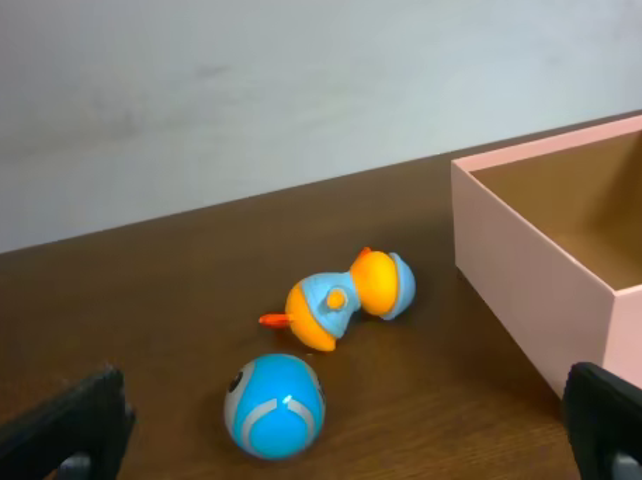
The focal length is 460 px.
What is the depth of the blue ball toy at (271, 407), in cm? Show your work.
Physical size ≈ 5.8 cm
Edges: (224, 407), (325, 407)
Apparent size = 325 - 224 = 101 px
Depth = focal length × physical size / apparent size = 460 × 5.8 / 101 = 26.4 cm
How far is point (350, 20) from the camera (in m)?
0.546
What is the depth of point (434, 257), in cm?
43.5
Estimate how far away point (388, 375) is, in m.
0.320
